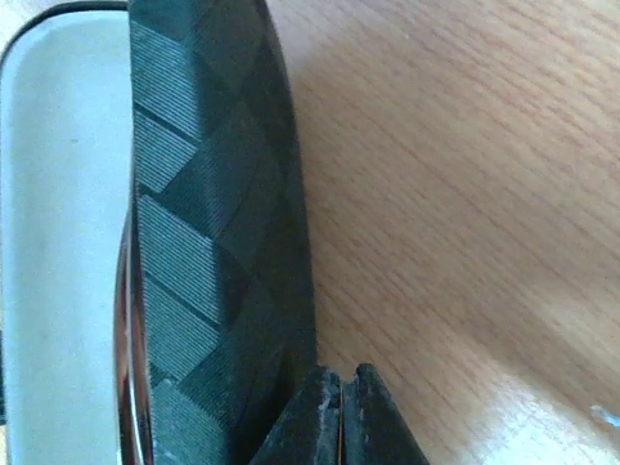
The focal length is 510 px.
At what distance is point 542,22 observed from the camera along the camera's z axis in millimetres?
93

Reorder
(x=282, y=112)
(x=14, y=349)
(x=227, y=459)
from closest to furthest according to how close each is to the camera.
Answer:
(x=227, y=459) < (x=282, y=112) < (x=14, y=349)

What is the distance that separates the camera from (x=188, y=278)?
7.4 cm

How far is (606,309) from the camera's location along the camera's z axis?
90mm

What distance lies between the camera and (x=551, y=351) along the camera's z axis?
0.096 metres

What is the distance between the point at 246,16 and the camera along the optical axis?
0.278 feet

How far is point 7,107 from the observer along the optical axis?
103 mm

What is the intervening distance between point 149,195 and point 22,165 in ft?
0.161

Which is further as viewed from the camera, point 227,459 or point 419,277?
point 419,277

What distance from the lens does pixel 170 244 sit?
2.91 inches

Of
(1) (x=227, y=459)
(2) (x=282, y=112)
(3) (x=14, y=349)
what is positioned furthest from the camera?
(3) (x=14, y=349)

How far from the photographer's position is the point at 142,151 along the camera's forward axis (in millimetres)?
74

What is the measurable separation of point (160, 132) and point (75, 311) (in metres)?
0.059

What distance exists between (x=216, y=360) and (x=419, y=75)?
74 mm

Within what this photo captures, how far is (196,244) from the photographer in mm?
74

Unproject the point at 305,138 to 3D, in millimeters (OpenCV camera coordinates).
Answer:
(-1, -24, 129)

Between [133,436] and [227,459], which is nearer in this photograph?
[227,459]

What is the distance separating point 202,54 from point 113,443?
8.7 centimetres

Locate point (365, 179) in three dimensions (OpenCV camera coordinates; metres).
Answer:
(0.013, -0.013, 0.119)

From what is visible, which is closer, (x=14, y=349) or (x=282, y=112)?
(x=282, y=112)

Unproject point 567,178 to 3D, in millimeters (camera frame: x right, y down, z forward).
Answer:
(49, -10, 92)

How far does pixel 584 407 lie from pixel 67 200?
0.113m
